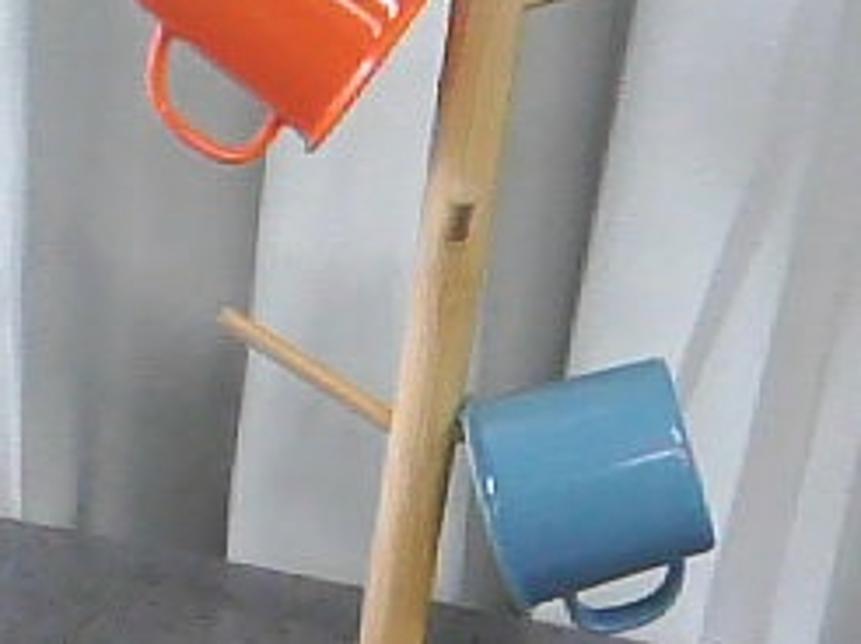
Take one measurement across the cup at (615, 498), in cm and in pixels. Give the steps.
Real size ≈ 6.8 cm
Opposite edges: (489, 530), (699, 478)
Apparent size = sqrt((699 - 489)^2 + (530 - 478)^2) = 216 px
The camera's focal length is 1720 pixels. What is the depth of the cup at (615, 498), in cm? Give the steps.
Distance = focal length * real size / apparent size = 1720 * 6.8 / 216 = 54.1 cm
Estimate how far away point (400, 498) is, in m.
0.560
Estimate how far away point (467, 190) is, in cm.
51.2
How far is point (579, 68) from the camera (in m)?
0.686
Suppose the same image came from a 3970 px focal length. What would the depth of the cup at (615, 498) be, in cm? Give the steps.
Distance = focal length * real size / apparent size = 3970 * 6.8 / 216 = 125.0 cm
